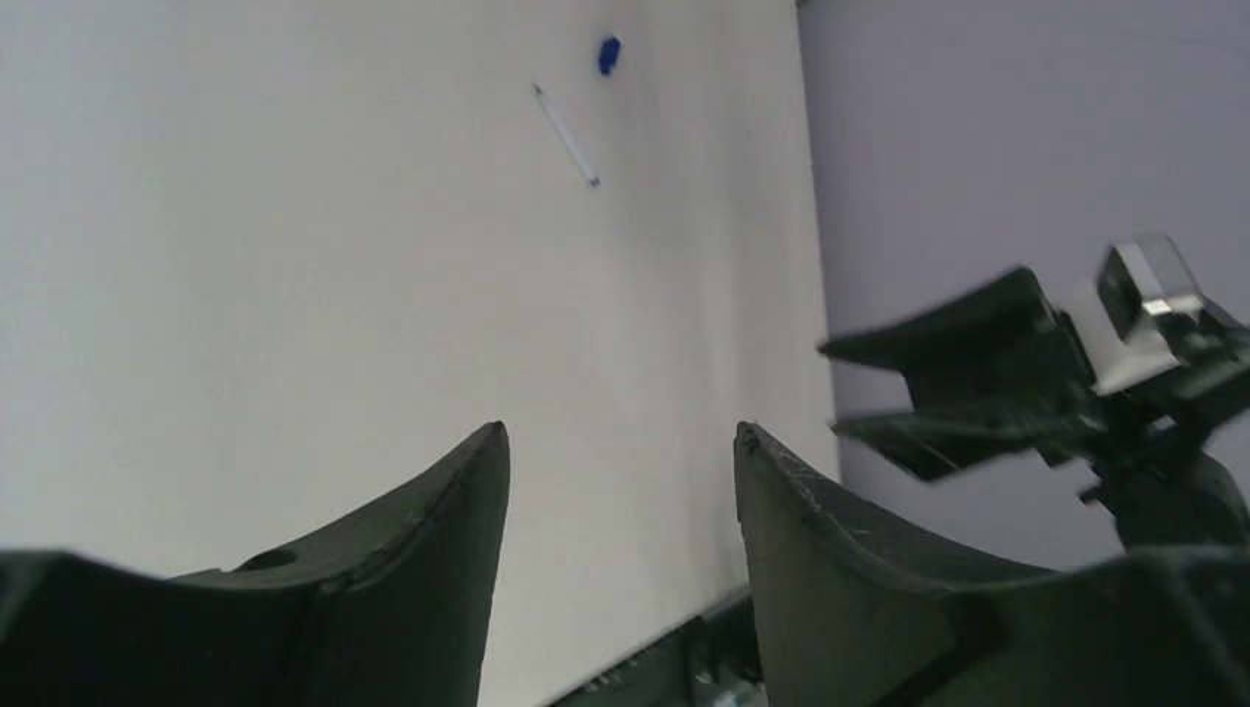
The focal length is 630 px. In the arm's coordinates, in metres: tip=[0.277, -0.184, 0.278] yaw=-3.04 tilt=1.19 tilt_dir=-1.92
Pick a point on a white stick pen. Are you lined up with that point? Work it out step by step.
White stick pen: at (544, 102)
Where the gripper would land, going straight down: (250, 430)
Gap right in the picture ≈ 0.192 m
Gap up in the picture ≈ 0.254 m
Picture right, in the arm's axes = (cos(yaw), sin(yaw)) = (cos(-3.04), sin(-3.04)) = (-0.995, -0.101)
Picture up, in the arm's axes = (-sin(yaw), cos(yaw)) = (0.101, -0.995)
Move = gap right × picture right + gap up × picture up = 0.192 × (-0.995, -0.101) + 0.254 × (0.101, -0.995) = (-0.165, -0.272) m
New position = tip + move = (0.277, -0.184) + (-0.165, -0.272) = (0.112, -0.456) m
Distance to move = √((-0.165)² + (-0.272)²) = 0.318 m
Lined up (within 0.02 m)? 0.318 ≥ 0.02, so no
